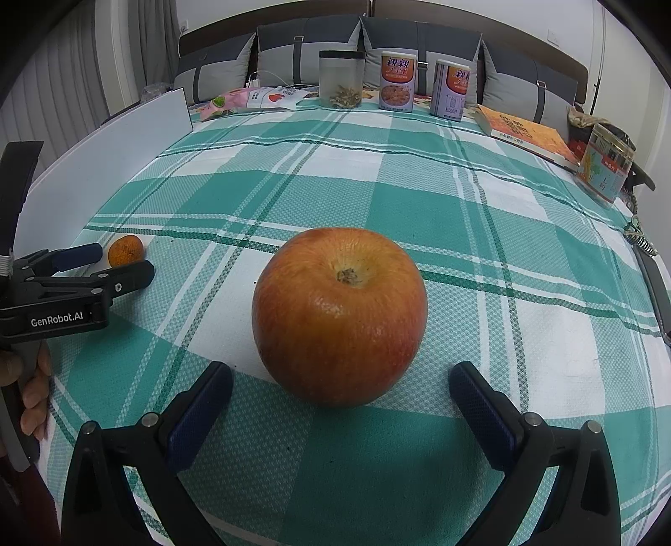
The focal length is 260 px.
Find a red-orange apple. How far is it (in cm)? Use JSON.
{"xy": [339, 316], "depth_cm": 7.1}
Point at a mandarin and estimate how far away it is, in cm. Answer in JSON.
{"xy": [126, 250], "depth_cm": 14.4}
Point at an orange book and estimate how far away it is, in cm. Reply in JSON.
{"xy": [531, 132], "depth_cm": 32.6}
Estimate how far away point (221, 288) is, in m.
0.140
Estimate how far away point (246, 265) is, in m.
0.151
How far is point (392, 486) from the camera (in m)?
0.079
